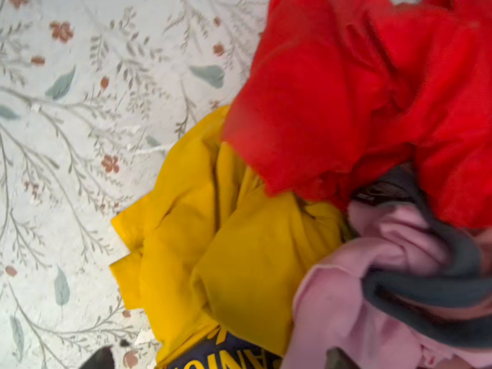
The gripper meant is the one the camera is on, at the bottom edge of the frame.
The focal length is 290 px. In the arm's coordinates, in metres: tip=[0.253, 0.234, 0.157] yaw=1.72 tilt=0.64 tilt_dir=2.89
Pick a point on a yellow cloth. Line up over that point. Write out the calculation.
Yellow cloth: at (226, 246)
Spot straight below the gripper: (176, 301)
Offset right in the picture ≈ 0.025 m
Offset up in the picture ≈ 0.034 m
Picture right, in the arm's axes = (cos(yaw), sin(yaw)) = (cos(1.72), sin(1.72)) = (-0.149, 0.989)
Picture up, in the arm's axes = (-sin(yaw), cos(yaw)) = (-0.989, -0.149)
Move = offset right · picture right + offset up · picture up = 0.025 · (-0.149, 0.989) + 0.034 · (-0.989, -0.149) = (-0.037, 0.020) m
New position = tip + move = (0.253, 0.234) + (-0.037, 0.020) = (0.216, 0.254) m
Distance to move = √((-0.037)² + 0.020²) = 0.042 m
Lined up before the move (within 0.02 m)? 0.042 ≥ 0.02, so no
